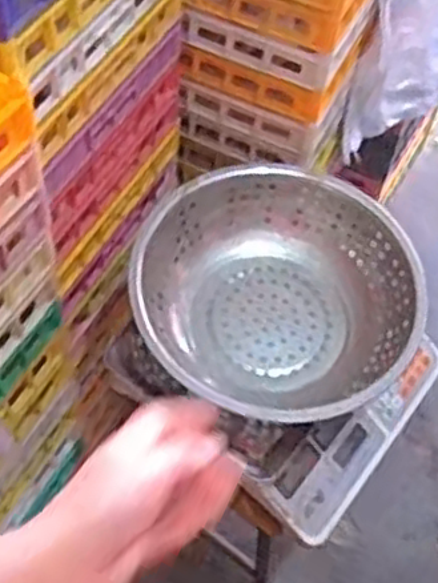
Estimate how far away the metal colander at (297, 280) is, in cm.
97.1
